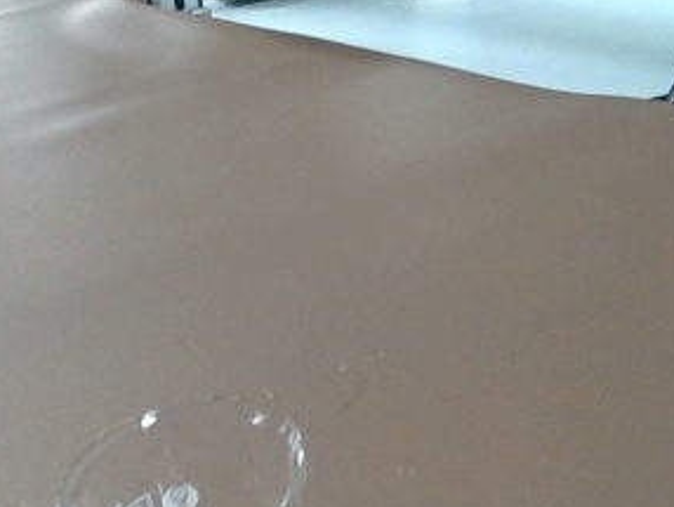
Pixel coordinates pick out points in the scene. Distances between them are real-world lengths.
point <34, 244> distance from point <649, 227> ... 274mm.
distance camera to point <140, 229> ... 430mm.
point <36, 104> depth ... 635mm.
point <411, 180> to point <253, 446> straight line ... 212mm.
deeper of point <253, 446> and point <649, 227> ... Point <649, 227>.
